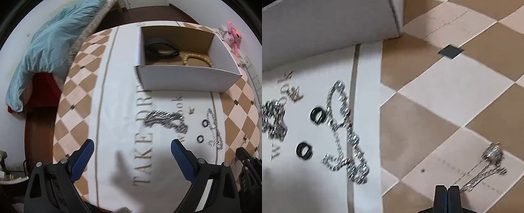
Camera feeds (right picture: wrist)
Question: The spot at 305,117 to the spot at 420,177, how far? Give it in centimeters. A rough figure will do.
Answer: 11 centimeters

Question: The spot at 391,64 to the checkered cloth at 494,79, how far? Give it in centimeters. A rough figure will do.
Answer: 8 centimeters

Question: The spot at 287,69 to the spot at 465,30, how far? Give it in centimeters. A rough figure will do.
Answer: 17 centimeters

